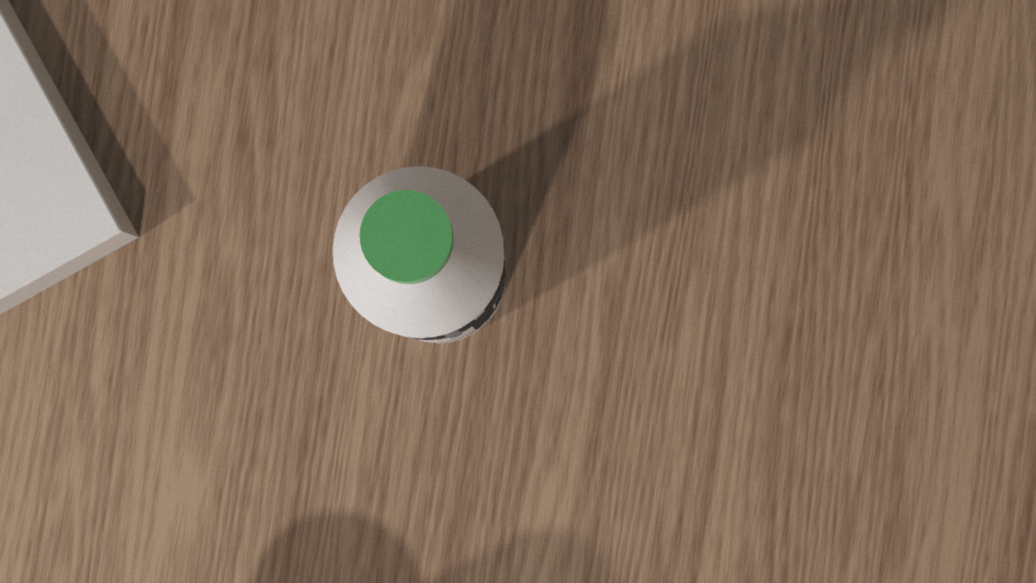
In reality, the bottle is sixty-three millimetres wide.
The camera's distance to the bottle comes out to four hundred eighteen millimetres.
